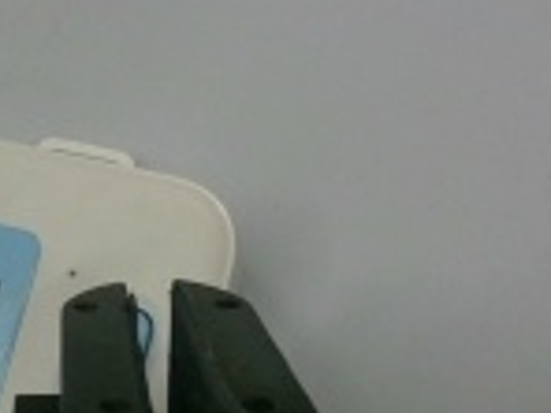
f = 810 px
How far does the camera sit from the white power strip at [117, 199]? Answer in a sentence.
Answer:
The camera is 0.133m from the white power strip at [117, 199].
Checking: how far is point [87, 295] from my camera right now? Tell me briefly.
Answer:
Estimated at 0.098m.
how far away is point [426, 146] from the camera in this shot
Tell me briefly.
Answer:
Looks like 0.168m.
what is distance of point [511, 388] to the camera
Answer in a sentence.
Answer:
The depth is 0.156m.
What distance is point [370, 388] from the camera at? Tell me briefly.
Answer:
0.155m, roughly.
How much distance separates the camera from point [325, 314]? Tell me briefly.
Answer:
About 0.158m.
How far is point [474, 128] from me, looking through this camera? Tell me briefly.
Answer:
0.169m or so.
